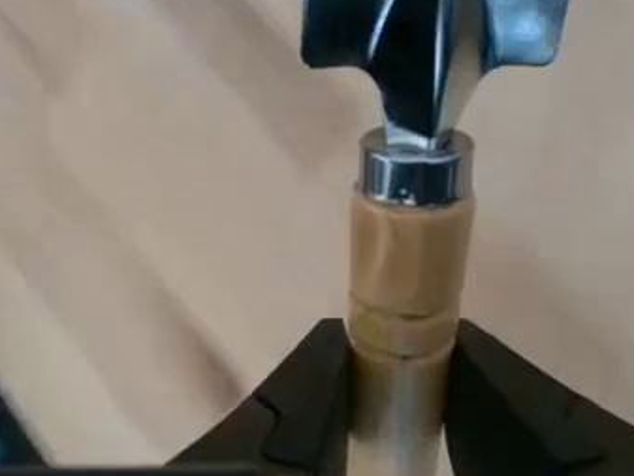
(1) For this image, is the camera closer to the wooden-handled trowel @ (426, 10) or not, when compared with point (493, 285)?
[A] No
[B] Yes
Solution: B
